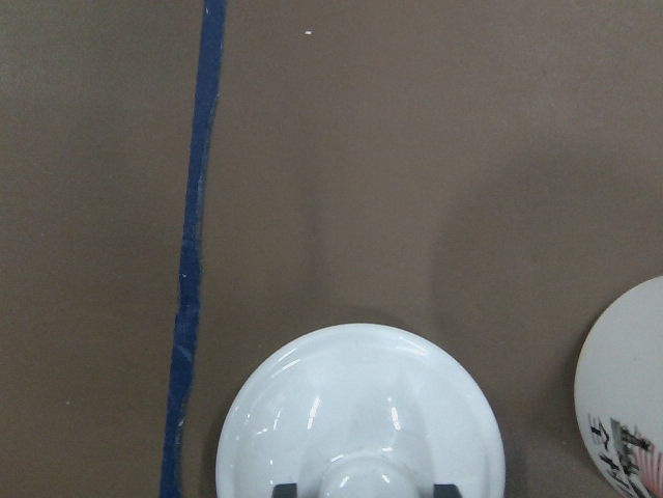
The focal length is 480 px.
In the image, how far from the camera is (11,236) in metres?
0.196

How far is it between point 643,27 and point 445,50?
0.086 meters

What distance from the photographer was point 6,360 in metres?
0.193

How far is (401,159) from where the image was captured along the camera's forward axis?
20.0 centimetres

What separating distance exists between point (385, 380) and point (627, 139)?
0.143 m

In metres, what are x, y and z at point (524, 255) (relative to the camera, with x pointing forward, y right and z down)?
(0.198, 0.079, 0.002)

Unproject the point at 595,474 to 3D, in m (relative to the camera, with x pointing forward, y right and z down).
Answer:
(0.193, 0.106, 0.090)

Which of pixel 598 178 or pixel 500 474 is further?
pixel 598 178

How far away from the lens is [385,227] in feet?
0.651

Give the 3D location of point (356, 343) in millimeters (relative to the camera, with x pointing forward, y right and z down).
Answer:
(182, 9, 35)

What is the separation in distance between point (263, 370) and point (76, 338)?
0.078 m

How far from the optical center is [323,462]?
0.173m

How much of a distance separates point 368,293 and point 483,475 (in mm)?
79

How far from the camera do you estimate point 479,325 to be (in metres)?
0.196

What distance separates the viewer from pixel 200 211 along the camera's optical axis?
0.198m

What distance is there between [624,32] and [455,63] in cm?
7.4

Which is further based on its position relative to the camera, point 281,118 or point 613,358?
point 281,118

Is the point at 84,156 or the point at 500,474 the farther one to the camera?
the point at 84,156

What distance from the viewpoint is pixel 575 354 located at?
0.196m

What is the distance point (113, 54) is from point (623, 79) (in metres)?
0.215

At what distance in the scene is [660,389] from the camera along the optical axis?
0.147 meters
